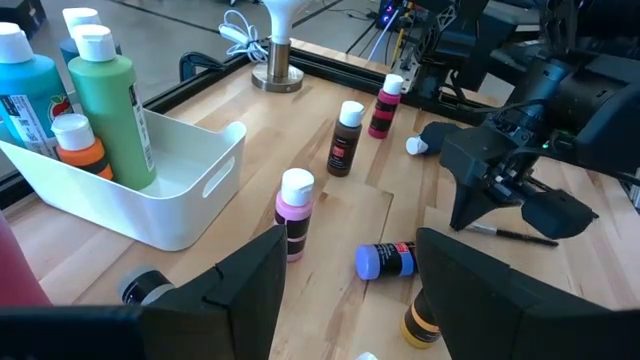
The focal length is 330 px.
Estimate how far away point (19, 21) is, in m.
2.233
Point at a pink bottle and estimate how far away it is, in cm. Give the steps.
Pixel: (295, 212)
Opposite edges: (275, 213), (310, 216)
Size in pixels = √((310 − 275)² + (216 − 213)²) = 35 px
Physical size ≈ 3.1 cm
Distance = focal length × physical size ÷ size in pixels = 330 × 3.1 ÷ 35 = 29.2 cm
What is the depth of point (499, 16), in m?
0.792
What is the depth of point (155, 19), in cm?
297.7
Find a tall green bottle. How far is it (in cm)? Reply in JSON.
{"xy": [108, 95], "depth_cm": 28.3}
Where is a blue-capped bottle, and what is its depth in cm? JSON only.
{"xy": [385, 261], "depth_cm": 31.0}
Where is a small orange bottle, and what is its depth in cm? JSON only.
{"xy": [77, 148], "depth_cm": 27.8}
